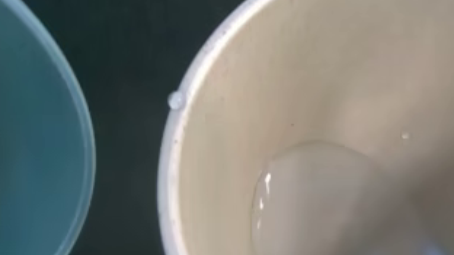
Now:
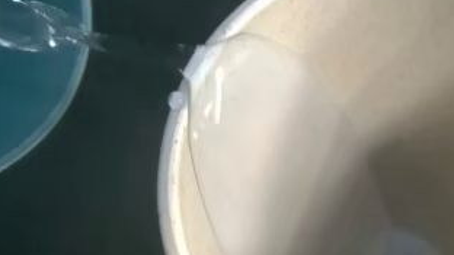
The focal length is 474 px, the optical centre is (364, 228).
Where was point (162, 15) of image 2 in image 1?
hidden
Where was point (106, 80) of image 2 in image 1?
hidden
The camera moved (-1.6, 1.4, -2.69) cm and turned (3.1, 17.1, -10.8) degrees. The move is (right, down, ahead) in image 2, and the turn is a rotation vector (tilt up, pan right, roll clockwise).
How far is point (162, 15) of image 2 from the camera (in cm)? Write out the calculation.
In image 1: hidden, so can't triangulate
Estimated depth: about 25.9 cm
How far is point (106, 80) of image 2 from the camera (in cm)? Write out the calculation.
In image 1: hidden, so can't triangulate
Estimated depth: about 23.7 cm
